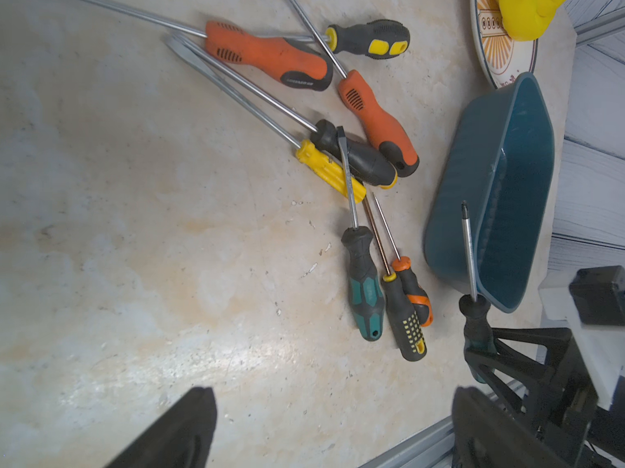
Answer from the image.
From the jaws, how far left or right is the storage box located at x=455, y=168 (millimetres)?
Right: 143 millimetres
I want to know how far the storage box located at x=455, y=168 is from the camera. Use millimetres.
302 millimetres
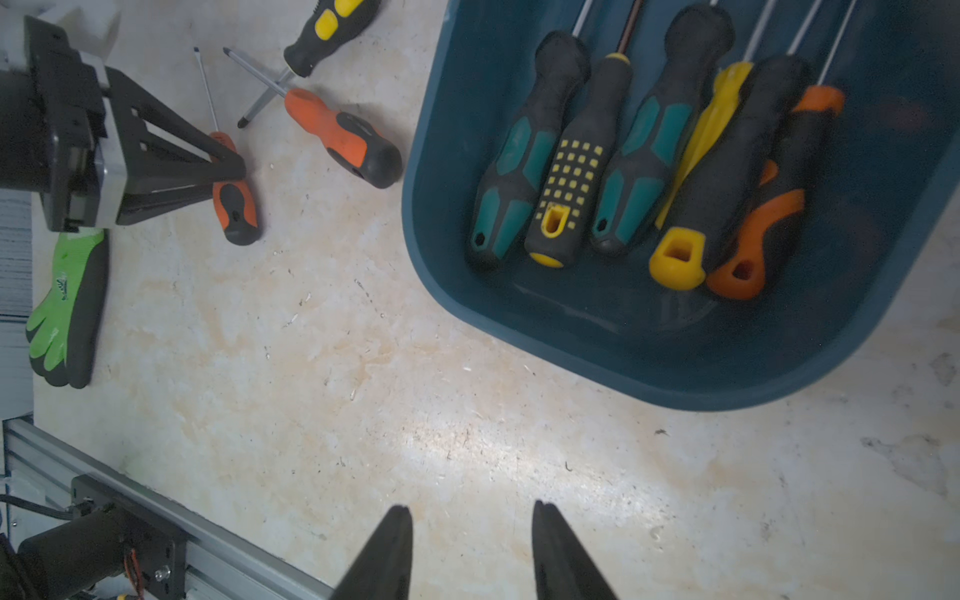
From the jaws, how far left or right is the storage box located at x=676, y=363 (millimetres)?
Right: 85 millimetres
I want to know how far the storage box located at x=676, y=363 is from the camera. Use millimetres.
143 millimetres
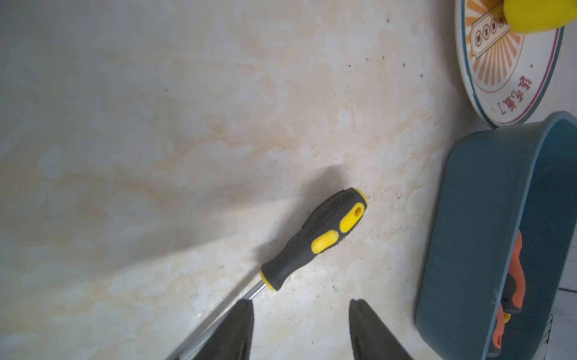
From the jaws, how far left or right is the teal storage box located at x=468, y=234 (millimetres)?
Right: 153 millimetres
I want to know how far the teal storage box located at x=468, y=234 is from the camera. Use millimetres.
177 millimetres
